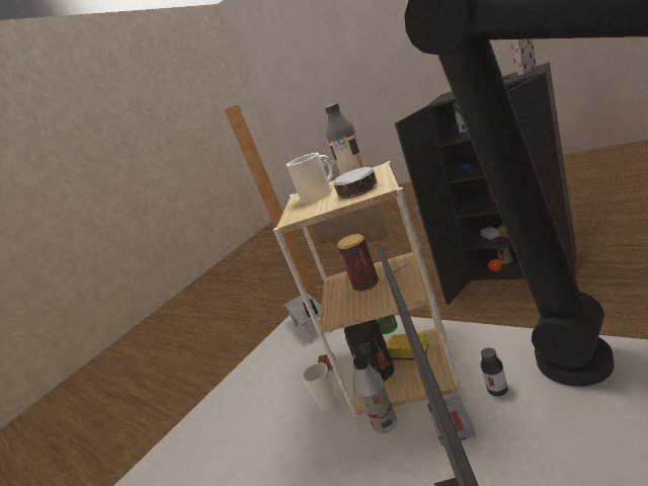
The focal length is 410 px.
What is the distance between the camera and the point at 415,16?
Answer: 682 mm
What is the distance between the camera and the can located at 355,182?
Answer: 790 mm
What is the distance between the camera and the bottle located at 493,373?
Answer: 857 mm
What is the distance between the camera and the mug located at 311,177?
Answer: 858 mm
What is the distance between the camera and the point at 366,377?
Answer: 854 mm
